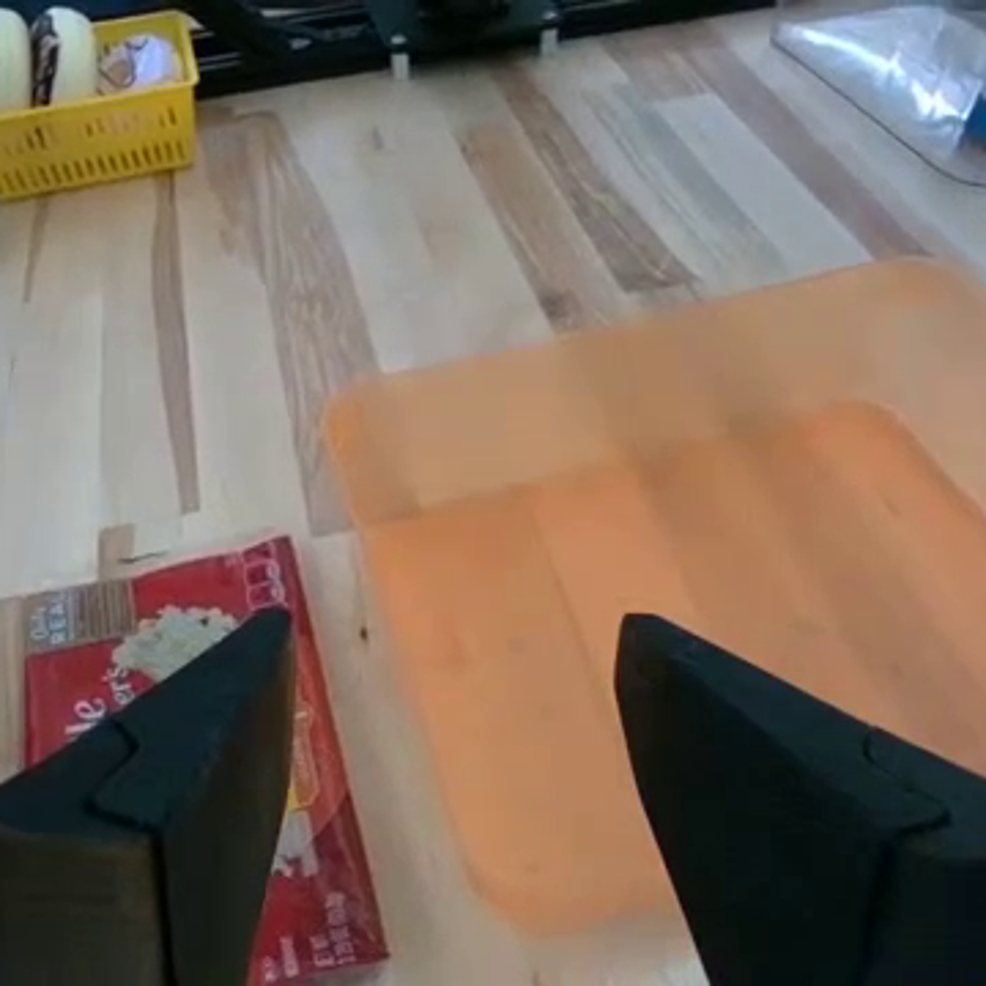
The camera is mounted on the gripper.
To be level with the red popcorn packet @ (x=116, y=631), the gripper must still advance 192 mm.
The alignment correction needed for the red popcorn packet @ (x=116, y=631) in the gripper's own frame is 106 mm left and 104 mm down.
